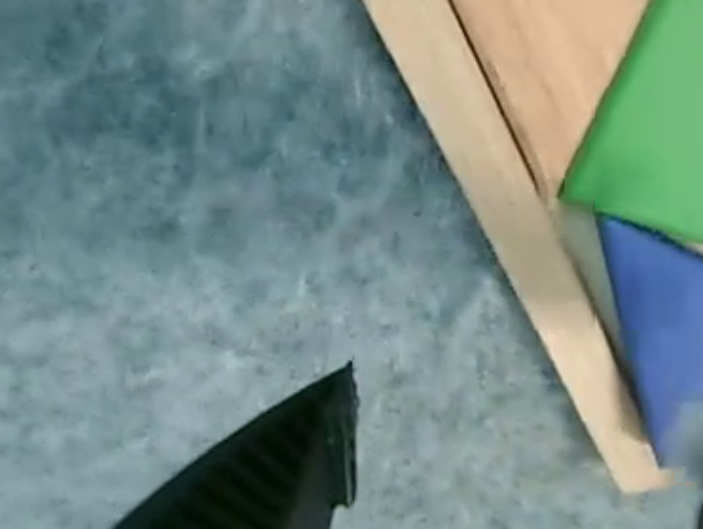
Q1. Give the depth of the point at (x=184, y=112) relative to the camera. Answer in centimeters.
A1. 13.5 cm

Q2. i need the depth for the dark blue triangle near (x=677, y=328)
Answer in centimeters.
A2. 13.0 cm

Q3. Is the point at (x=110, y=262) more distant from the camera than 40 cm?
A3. no

